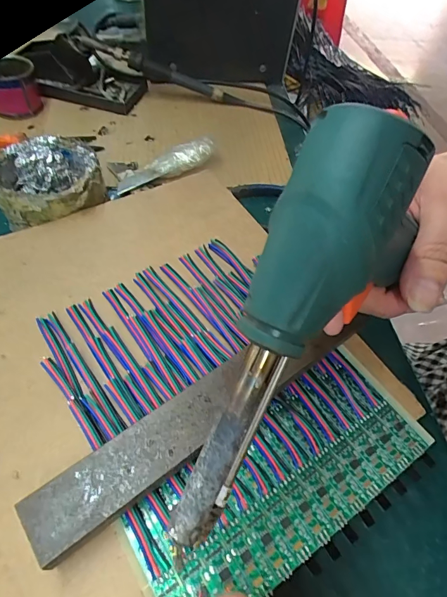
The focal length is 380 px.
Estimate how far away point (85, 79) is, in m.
0.42
